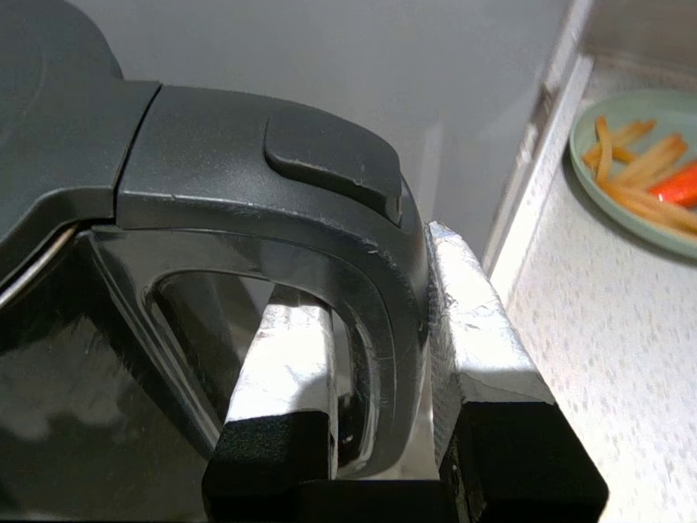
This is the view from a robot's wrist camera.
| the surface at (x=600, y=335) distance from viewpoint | 321mm. |
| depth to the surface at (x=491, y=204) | 133mm. |
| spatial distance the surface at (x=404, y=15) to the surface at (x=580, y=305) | 283mm. |
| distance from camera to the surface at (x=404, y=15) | 106mm. |
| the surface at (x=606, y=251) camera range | 368mm. |
